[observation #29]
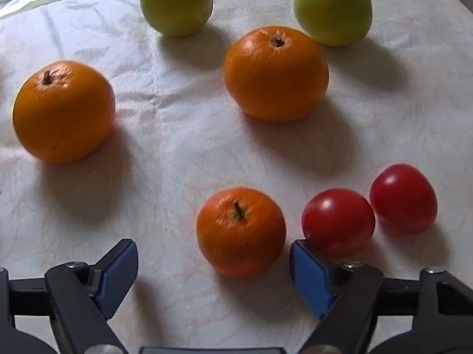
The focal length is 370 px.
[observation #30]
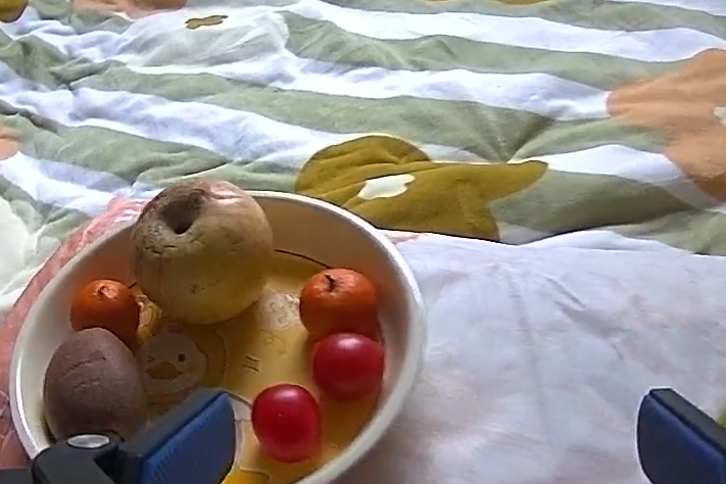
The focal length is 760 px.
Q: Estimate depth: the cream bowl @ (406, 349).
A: approximately 0.329 m
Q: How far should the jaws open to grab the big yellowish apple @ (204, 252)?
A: approximately 0.068 m
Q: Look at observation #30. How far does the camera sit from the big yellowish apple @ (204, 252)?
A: approximately 0.341 m
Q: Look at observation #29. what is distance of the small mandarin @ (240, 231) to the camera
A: approximately 0.146 m
